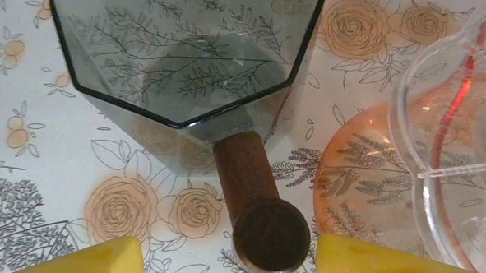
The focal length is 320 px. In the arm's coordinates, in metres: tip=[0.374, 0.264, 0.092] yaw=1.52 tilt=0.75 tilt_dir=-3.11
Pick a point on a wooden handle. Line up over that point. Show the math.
Wooden handle: pixel (249, 182)
Going straight down, the gripper lands at: (229, 250)
Gap right in the image ≈ 0.006 m
Gap up in the image ≈ 0.019 m
Image right, in the arm's axes = (cos(yaw), sin(yaw)) = (cos(1.52), sin(1.52)) = (0.051, 0.999)
Image up, in the arm's axes = (-sin(yaw), cos(yaw)) = (-0.999, 0.051)
Move = gap right * image right + gap up * image up = 0.006 * (0.051, 0.999) + 0.019 * (-0.999, 0.051) = (-0.019, 0.007) m
New position = tip + move = (0.374, 0.264) + (-0.019, 0.007) = (0.355, 0.271) m
Length of the move = sqrt((-0.019)^2 + 0.007^2) = 0.02025 m
Lined up before moving (within 0.02 m)? 0.02025 >= 0.02, so no
